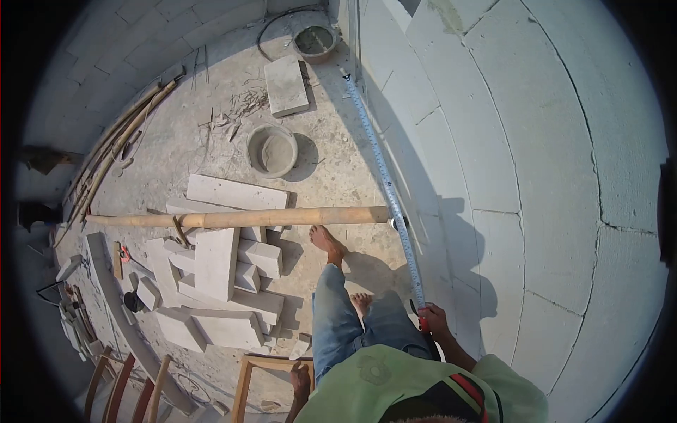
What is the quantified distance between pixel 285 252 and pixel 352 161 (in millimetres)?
607

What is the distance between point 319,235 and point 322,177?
0.300 meters

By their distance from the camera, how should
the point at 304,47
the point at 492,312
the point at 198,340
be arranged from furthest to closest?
the point at 304,47, the point at 198,340, the point at 492,312

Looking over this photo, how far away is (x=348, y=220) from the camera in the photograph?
81.5 cm

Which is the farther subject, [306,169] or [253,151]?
[306,169]

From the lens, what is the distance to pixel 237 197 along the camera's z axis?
980 mm

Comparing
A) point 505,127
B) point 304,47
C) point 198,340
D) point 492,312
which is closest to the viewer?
point 505,127

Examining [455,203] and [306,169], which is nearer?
[455,203]

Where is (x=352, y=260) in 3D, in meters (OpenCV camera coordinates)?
(0.038, 0.270, 1.187)

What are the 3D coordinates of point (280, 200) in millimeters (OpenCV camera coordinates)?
(-314, -57, 1009)

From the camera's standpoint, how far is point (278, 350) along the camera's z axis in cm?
116.4

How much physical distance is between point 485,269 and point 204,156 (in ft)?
4.666

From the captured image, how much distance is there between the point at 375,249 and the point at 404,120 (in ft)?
2.286

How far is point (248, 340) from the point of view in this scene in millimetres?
849

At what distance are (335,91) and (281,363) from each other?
5.632 feet

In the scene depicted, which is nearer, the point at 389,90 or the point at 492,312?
the point at 492,312

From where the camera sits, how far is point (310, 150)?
1.097m

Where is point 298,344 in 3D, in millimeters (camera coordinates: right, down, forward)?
(-286, 808, 1117)

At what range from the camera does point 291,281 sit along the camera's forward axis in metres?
1.139

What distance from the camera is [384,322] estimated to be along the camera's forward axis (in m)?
0.588

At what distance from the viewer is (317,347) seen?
1.735ft

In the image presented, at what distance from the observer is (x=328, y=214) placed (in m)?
0.831

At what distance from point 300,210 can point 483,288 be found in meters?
0.720
